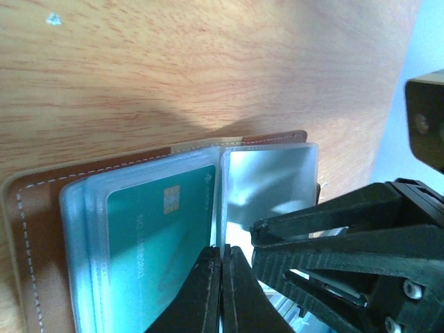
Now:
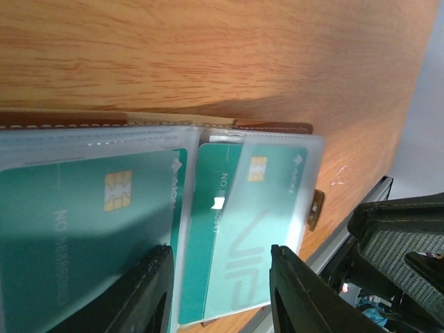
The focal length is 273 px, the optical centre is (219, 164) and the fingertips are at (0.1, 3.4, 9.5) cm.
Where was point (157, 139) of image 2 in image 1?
[195, 161]
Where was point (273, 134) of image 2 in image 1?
[274, 145]
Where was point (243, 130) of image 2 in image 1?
[249, 145]
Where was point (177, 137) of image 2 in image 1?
[207, 158]
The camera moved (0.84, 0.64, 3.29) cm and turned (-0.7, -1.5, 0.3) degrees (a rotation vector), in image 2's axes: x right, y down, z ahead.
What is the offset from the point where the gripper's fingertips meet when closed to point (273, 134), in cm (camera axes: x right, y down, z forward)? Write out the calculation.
Match in image 1: (274, 145)
Lens distortion: small
Without the rotation = (274, 145) rotated by (0.7, 1.5, -0.3) degrees = (281, 141)
Shift in x = 281 − 273 = 8 px, too small to triangulate
Estimated depth ≈ 11.3 cm
Right of the camera = (x − centre x) × depth ÷ focal length = (273 − 219) × 11.3 ÷ 273 = 2.2 cm
Down from the camera = (y − centre y) × depth ÷ focal length = (134 − 164) × 11.3 ÷ 273 = -1.2 cm
Offset = (right, down, depth) − fingertips = (2.2, -1.2, 11.3) − (0.1, 3.4, 9.5) = (2.1, -4.6, 1.8) cm
Would the fingertips close on that exact spot? no
